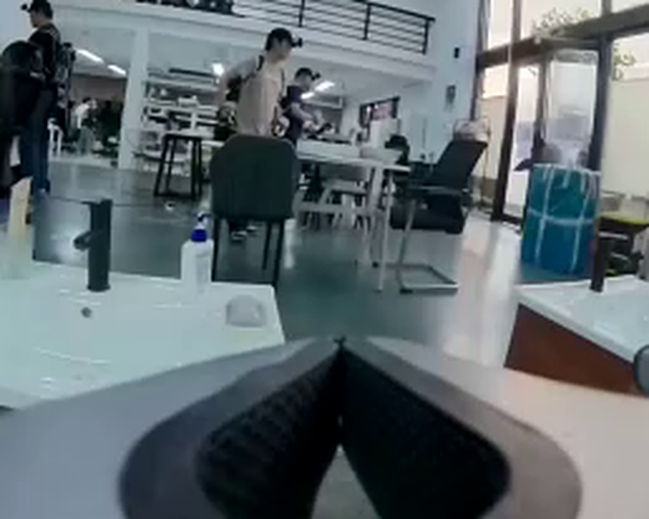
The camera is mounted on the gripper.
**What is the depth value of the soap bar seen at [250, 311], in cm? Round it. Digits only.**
67

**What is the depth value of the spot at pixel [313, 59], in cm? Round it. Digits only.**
539

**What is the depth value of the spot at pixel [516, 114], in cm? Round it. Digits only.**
454

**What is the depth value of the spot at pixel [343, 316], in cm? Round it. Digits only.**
181

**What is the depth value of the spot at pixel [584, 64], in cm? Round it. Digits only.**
347

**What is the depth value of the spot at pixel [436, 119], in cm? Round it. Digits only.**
584

